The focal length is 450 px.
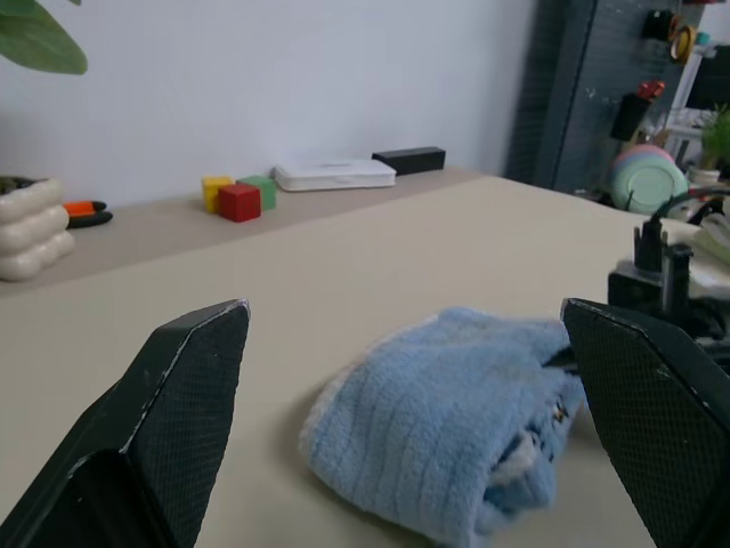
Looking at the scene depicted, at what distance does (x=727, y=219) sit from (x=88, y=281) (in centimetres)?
75.0

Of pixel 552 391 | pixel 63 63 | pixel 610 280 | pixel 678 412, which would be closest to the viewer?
pixel 678 412

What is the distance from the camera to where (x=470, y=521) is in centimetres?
17.3

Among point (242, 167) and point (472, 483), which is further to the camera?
point (242, 167)

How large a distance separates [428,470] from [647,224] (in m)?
0.214

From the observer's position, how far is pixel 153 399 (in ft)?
0.202

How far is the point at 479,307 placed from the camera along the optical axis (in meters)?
0.404

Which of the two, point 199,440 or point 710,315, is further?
point 710,315

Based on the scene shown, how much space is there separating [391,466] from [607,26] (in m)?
1.294

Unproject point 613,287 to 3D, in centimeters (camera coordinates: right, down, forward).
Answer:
(16.4, 0.9, 29.3)

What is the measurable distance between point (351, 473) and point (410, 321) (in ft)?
0.594

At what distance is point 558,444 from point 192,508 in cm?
19.5

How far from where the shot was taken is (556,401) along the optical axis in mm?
220

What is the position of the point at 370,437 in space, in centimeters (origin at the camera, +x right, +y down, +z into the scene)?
(0.2, 7.8, 21.1)

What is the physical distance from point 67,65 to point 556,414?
0.451 metres

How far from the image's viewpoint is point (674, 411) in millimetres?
66

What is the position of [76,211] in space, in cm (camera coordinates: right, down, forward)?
(-35.2, -7.5, 53.9)

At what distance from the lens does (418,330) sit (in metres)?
0.285

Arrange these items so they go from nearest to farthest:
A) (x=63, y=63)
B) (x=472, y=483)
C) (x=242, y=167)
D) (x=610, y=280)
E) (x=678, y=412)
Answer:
(x=678, y=412), (x=472, y=483), (x=610, y=280), (x=63, y=63), (x=242, y=167)

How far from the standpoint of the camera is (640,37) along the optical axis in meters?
1.256

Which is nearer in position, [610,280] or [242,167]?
[610,280]

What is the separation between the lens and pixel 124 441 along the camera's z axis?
5.6cm

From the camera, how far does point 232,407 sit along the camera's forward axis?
0.092 m
